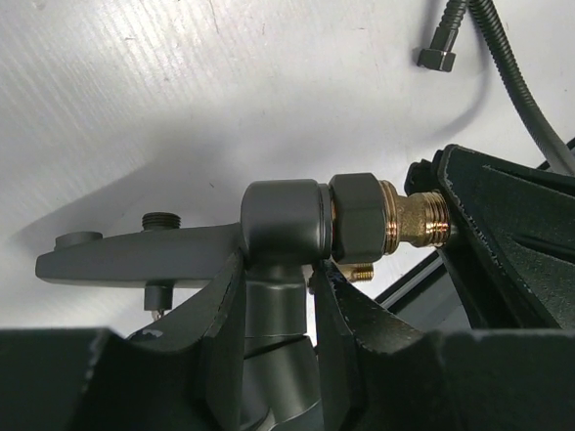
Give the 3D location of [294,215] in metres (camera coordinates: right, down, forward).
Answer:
(0.002, 0.000, 0.128)

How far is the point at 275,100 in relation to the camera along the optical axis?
0.23m

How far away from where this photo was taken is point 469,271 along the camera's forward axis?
0.14 meters

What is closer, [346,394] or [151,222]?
[346,394]

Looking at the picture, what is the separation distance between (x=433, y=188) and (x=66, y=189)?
17.7 cm

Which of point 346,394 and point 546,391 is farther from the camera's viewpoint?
point 346,394

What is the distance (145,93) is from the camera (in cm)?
19.6

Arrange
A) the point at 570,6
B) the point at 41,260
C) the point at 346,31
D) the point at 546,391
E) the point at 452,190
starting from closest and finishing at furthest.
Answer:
the point at 546,391 → the point at 452,190 → the point at 41,260 → the point at 346,31 → the point at 570,6

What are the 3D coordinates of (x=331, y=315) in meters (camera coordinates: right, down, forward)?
(0.010, 0.023, 0.090)

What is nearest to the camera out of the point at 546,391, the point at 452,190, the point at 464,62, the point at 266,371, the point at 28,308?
the point at 546,391

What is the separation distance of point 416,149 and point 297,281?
0.665 ft

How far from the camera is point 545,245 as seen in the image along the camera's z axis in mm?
129

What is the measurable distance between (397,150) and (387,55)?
0.237 ft

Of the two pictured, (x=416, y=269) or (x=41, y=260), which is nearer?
(x=41, y=260)

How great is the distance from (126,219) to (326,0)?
0.17m

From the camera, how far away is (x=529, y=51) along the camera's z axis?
1.089ft

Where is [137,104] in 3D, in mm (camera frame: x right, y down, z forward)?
(-77, -57, 197)

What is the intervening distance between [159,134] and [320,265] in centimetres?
12.8

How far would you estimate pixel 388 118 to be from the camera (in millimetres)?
283

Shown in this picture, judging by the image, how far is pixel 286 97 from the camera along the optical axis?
236 millimetres

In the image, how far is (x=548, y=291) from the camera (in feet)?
0.41

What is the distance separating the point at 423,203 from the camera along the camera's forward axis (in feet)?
0.46

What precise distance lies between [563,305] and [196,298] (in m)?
0.12
